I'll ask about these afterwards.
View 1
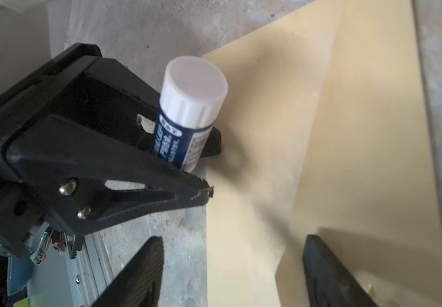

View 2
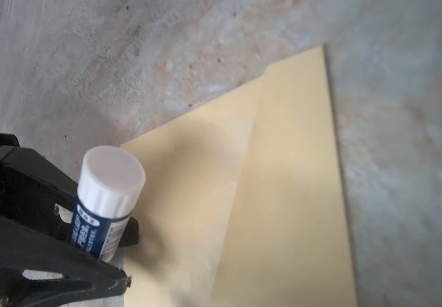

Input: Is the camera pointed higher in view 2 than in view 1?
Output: Yes
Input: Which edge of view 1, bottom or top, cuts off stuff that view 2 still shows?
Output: Top
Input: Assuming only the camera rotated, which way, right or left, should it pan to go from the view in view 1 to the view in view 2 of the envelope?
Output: Right
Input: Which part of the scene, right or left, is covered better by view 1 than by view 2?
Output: Left
